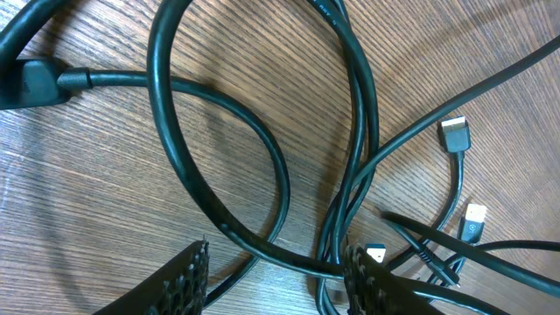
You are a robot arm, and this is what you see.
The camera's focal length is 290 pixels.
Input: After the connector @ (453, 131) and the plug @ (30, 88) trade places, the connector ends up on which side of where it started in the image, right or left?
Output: left
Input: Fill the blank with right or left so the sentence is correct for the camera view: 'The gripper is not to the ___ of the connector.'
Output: right
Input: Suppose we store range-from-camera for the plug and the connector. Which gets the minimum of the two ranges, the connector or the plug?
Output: the plug
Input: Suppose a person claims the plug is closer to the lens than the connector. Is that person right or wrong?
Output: right
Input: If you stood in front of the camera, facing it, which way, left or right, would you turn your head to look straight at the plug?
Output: right
